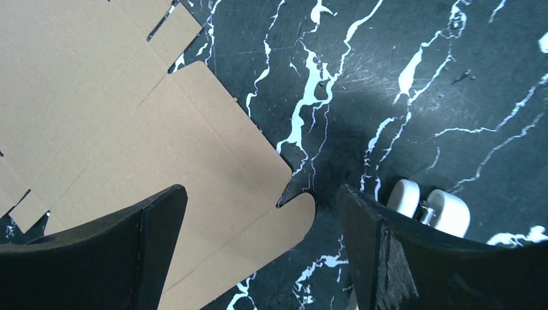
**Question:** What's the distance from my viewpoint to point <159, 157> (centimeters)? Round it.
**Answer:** 23 cm

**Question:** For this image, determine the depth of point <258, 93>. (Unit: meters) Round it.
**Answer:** 0.20 m

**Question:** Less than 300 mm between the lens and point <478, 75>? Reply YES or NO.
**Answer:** YES

